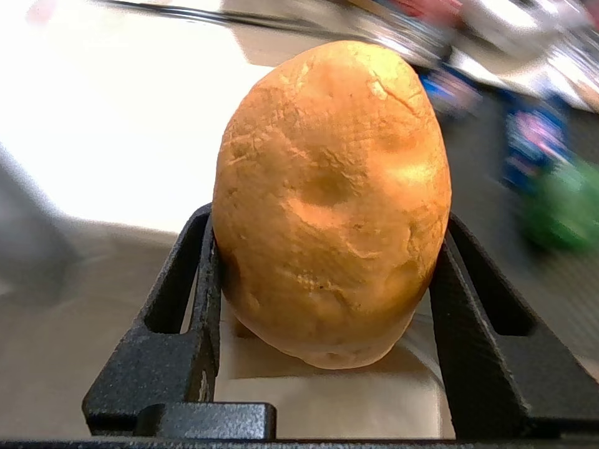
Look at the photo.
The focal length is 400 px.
Of the surface at 176,154 and the surface at 75,251, the one in front from the camera's view is the surface at 75,251.
The surface at 94,53 has a depth from the camera of 44.8 centimetres.
The surface at 146,127 sits 41.9 centimetres from the camera.
